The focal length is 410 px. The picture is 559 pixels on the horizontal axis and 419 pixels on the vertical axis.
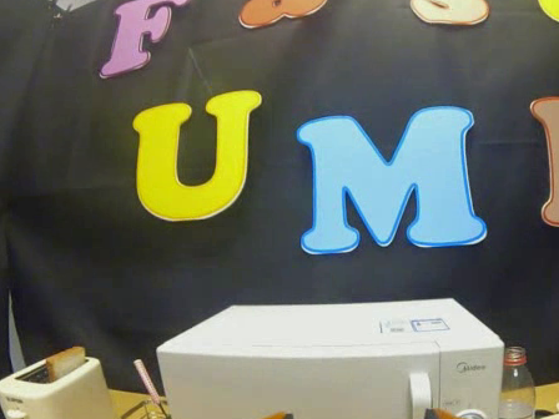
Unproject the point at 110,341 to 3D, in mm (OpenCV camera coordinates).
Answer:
(-406, 328, 847)

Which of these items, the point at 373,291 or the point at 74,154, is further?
the point at 74,154

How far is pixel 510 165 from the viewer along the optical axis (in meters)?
0.685

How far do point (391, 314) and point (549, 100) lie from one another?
23.86 inches

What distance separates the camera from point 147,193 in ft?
2.863

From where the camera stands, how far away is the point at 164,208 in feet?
2.813

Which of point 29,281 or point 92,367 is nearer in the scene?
point 92,367

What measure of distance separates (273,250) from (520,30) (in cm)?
78.1

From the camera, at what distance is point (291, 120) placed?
823 millimetres

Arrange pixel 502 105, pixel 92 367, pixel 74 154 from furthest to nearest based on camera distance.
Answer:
1. pixel 74 154
2. pixel 502 105
3. pixel 92 367

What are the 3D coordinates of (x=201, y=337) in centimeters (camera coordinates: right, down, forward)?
(-10.3, 17.9, 48.5)

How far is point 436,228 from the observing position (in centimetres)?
70.3

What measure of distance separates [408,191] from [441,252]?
0.144 meters

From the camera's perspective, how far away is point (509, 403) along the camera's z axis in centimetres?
36.1

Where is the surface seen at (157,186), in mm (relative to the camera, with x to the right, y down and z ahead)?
(-268, -62, 869)

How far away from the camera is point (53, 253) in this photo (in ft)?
2.979

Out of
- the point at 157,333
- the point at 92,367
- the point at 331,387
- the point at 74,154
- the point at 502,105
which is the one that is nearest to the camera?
the point at 331,387

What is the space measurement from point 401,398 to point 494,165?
544 millimetres

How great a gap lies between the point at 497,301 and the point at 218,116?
0.713 m

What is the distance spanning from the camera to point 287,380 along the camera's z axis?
392mm

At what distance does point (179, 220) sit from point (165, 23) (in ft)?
2.049

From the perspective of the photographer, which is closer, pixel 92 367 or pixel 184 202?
pixel 92 367

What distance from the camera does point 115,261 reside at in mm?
867
